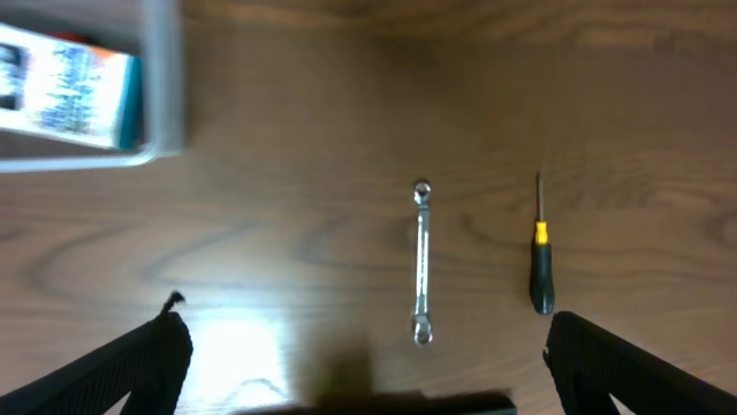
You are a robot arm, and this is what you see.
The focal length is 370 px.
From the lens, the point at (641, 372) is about 2.6in away.
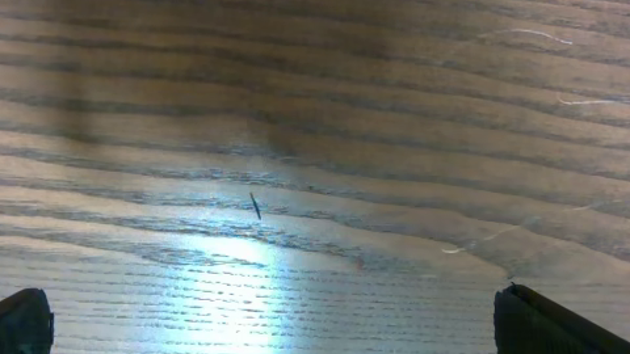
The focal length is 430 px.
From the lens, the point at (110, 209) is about 5.9in away.
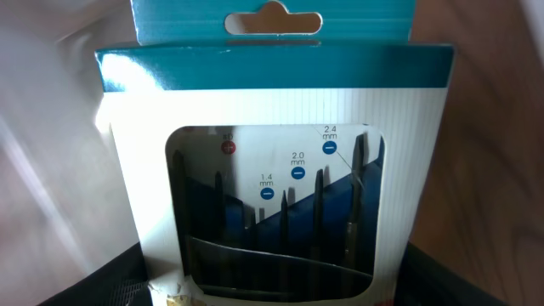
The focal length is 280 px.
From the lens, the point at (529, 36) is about 11.7in away.
